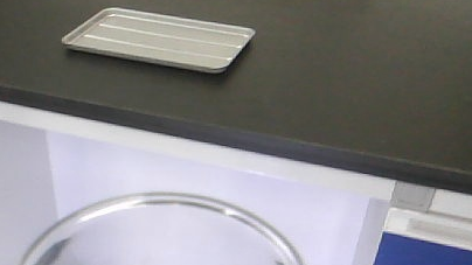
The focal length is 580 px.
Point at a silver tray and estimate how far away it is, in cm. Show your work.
Pixel: (118, 33)
Edges: (79, 26), (240, 51)
Size in pixels = √((240 - 79)² + (51 - 26)²) = 163 px
Physical size ≈ 23.7 cm
Depth = focal length × physical size / size in pixels = 580 × 23.7 / 163 = 84.3 cm
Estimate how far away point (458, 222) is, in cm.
60.5
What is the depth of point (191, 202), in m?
0.118
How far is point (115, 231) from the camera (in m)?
0.117
